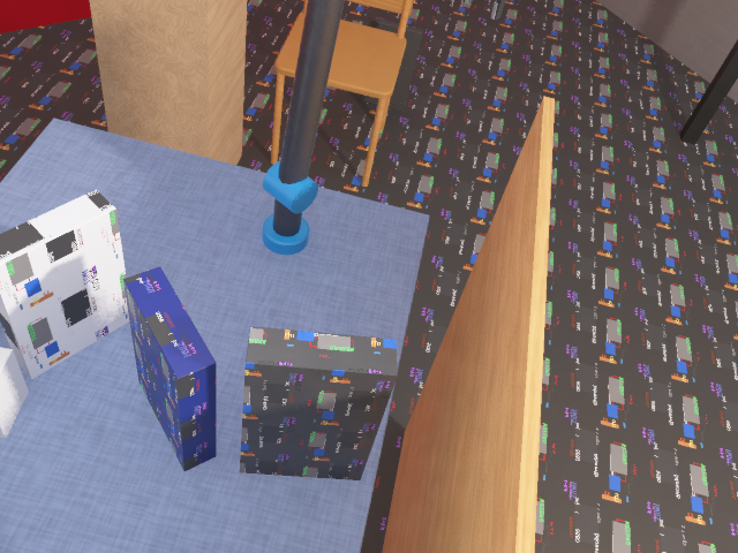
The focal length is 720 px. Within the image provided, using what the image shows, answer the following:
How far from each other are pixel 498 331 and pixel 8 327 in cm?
73.8

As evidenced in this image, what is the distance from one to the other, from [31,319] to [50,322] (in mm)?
36

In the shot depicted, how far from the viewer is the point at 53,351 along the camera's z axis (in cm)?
114.0

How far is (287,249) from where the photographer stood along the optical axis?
1379mm

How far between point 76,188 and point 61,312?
16.22 inches

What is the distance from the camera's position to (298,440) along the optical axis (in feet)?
3.348

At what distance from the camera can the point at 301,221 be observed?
4.630ft

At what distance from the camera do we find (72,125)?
5.034 feet

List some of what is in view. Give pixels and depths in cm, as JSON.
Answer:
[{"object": "box", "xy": [314, 402], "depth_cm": 94.0}]

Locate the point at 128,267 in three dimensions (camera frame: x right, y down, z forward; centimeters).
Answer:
(-43.9, -1.6, 131.5)

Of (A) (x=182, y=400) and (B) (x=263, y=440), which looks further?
(B) (x=263, y=440)

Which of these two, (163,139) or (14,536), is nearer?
(14,536)

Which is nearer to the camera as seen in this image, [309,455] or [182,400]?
[182,400]

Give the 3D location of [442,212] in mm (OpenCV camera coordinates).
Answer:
(295, -258, 2902)

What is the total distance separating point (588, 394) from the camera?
8.008 feet

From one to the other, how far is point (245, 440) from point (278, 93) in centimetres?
188.7

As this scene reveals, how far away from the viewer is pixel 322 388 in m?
0.914

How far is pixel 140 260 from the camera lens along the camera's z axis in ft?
4.363
